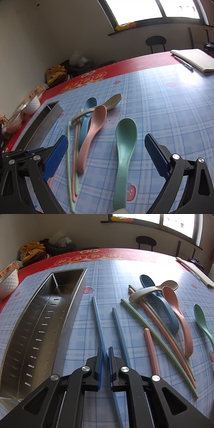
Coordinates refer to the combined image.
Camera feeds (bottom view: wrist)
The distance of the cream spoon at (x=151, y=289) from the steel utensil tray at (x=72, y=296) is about 14 cm.
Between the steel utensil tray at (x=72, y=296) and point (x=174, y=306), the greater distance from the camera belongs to point (x=174, y=306).
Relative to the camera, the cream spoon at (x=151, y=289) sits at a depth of 18 cm.
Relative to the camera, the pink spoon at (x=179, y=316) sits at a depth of 14 cm.
